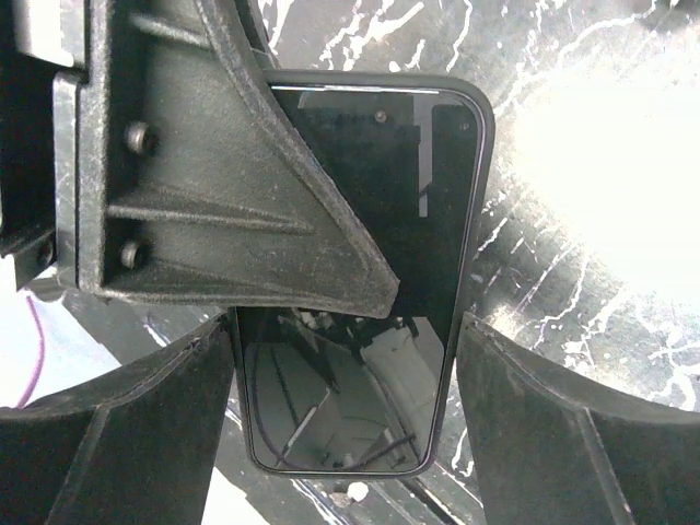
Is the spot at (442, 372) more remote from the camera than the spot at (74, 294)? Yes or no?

No

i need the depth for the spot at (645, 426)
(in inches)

2.1 in

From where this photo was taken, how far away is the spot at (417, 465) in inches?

6.5 in

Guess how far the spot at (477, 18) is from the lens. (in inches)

9.8 in

